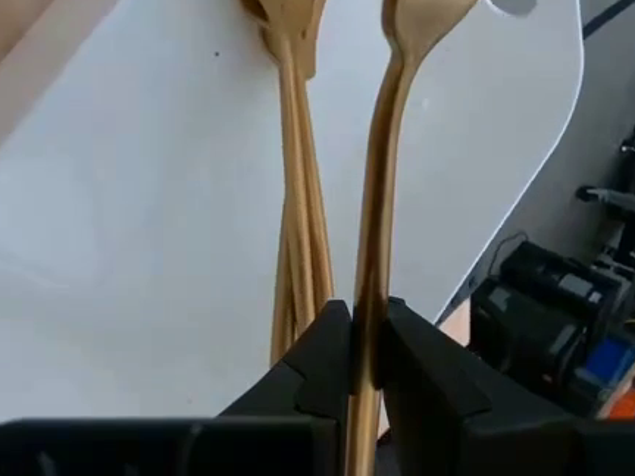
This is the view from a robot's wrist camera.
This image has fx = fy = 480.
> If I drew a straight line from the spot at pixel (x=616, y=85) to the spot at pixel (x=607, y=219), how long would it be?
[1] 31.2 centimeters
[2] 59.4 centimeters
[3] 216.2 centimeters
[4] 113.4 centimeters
[4]
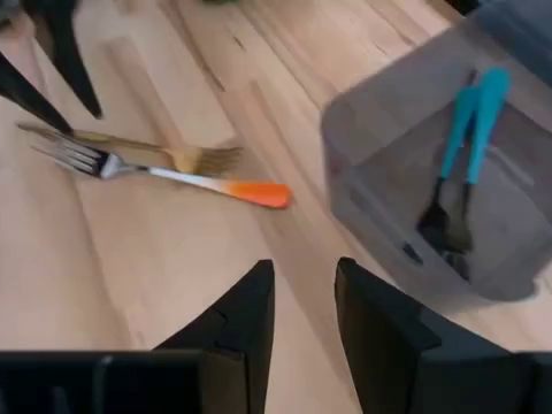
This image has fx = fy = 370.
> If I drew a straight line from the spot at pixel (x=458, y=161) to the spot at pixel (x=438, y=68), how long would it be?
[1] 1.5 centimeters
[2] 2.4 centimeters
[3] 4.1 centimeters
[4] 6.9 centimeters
[4]
